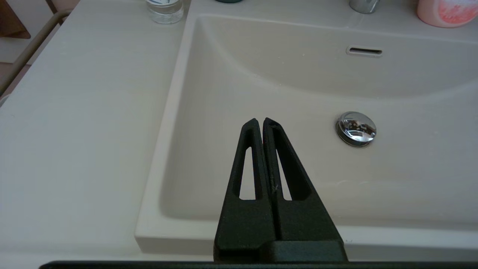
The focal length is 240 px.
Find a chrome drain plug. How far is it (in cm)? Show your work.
Position in the image: (356, 128)
Opposite edges: (338, 117), (372, 140)
Size in pixels = sqrt((372 - 338)**2 + (140 - 117)**2) = 41 px
Actual size ~ 7.0 cm
Depth = focal length * actual size / size in pixels = 240 * 7.0 / 41 = 41.0 cm
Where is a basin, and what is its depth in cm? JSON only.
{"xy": [299, 86], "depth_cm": 46.3}
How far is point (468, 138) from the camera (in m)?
0.415
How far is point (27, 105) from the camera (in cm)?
32.3
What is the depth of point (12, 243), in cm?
23.9
